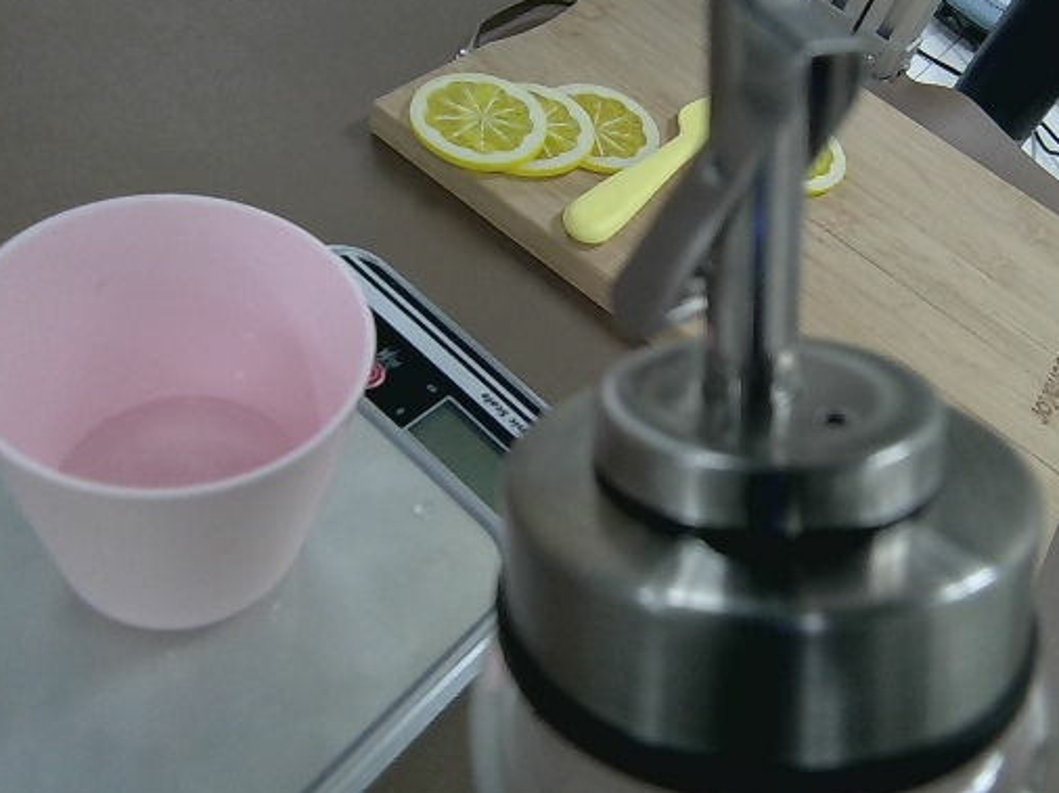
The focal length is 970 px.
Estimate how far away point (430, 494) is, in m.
0.28
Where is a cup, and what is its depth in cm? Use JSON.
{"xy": [176, 342], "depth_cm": 24.0}
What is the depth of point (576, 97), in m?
0.45
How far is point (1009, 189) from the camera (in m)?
0.52
